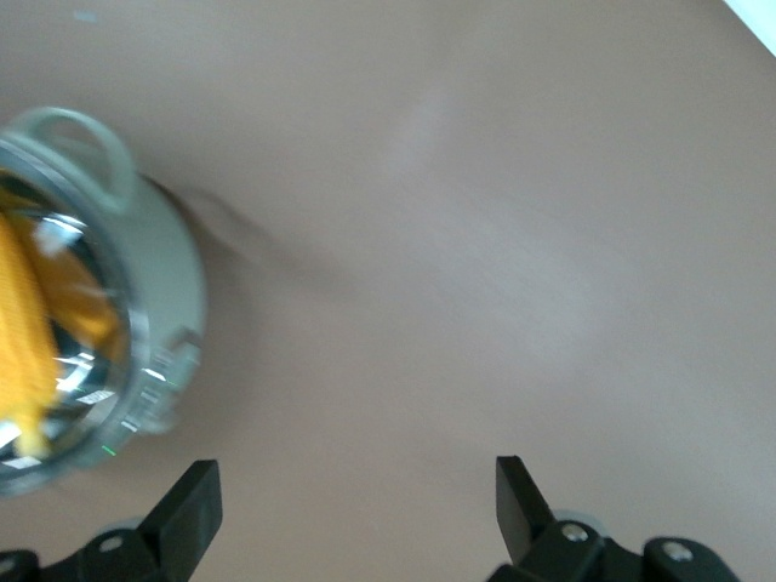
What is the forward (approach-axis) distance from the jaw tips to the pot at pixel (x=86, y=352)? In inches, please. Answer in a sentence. Measured along the approach axis, the fingertips are short of the pot at pixel (x=86, y=352) by 6.7in.
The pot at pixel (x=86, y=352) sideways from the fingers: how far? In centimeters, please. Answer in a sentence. The lateral move that lines the hand up with the pot at pixel (x=86, y=352) is 20.4cm left.
